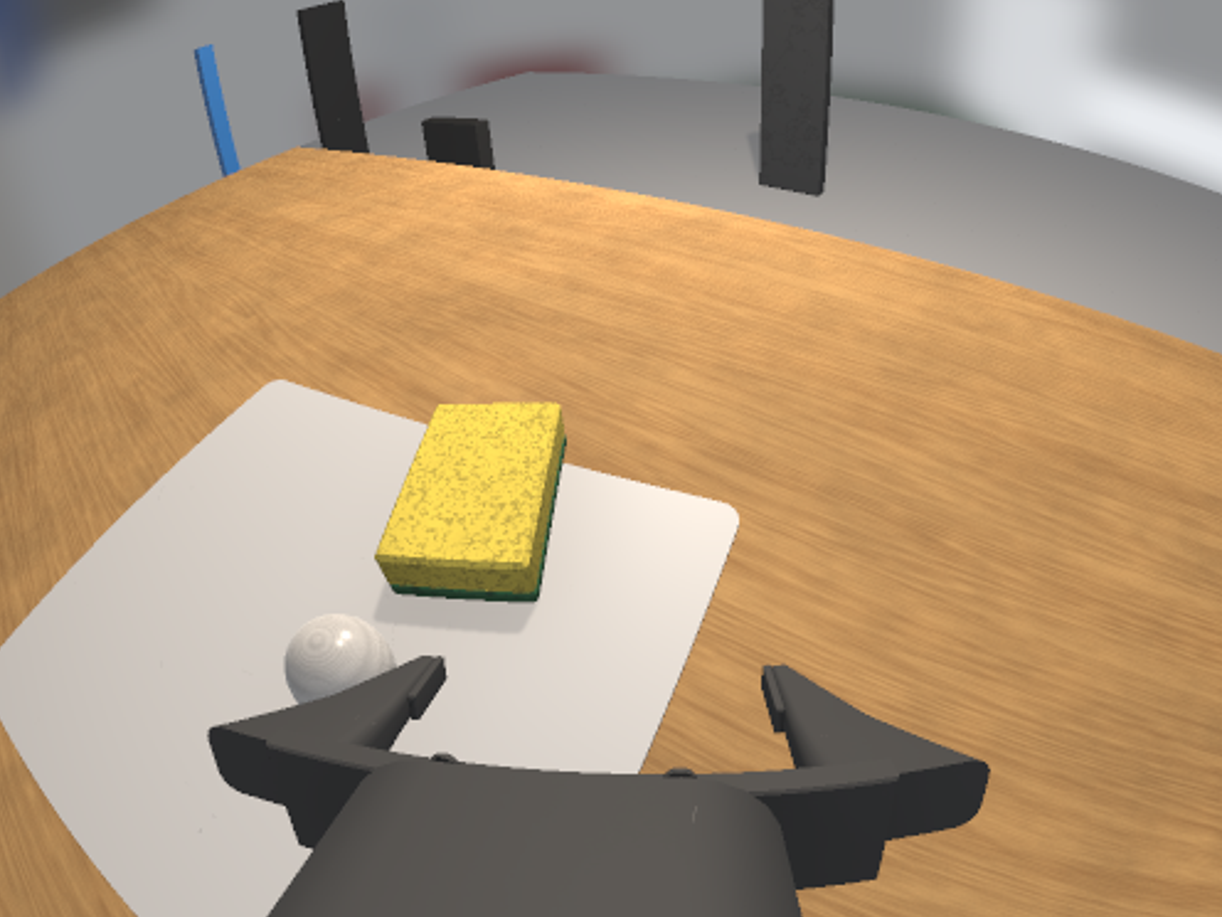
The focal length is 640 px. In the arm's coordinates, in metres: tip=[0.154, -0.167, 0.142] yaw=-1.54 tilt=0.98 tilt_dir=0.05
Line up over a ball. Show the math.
Ball: pixel (333, 656)
Spot straight below the gripper: (625, 771)
Gap right in the picture ~ -0.089 m
Gap up in the picture ~ 0.016 m
Picture right, in the arm's axes = (cos(yaw), sin(yaw)) = (cos(-1.54), sin(-1.54)) = (0.031, -1.000)
Picture up, in the arm's axes = (-sin(yaw), cos(yaw)) = (1.000, 0.031)
Move = gap right * picture right + gap up * picture up = -0.089 * (0.031, -1.000) + 0.016 * (1.000, 0.031) = (0.013, 0.089) m
New position = tip + move = (0.154, -0.167) + (0.013, 0.089) = (0.167, -0.078) m
Distance to move = sqrt(0.013**2 + 0.089**2) = 0.090 m
Lined up to begin with (within 0.02 m)? 0.090 >= 0.02, so no
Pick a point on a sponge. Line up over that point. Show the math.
Sponge: pixel (476, 504)
Spot straight below the gripper: (625, 771)
Gap right in the picture ~ -0.060 m
Gap up in the picture ~ 0.097 m
Picture right, in the arm's axes = (cos(yaw), sin(yaw)) = (cos(-1.54), sin(-1.54)) = (0.031, -1.000)
Picture up, in the arm's axes = (-sin(yaw), cos(yaw)) = (1.000, 0.031)
Move = gap right * picture right + gap up * picture up = -0.060 * (0.031, -1.000) + 0.097 * (1.000, 0.031) = (0.095, 0.063) m
New position = tip + move = (0.154, -0.167) + (0.095, 0.063) = (0.249, -0.104) m
Distance to move = sqrt(0.095**2 + 0.063**2) = 0.114 m
Lined up to begin with (within 0.02 m)? 0.114 >= 0.02, so no
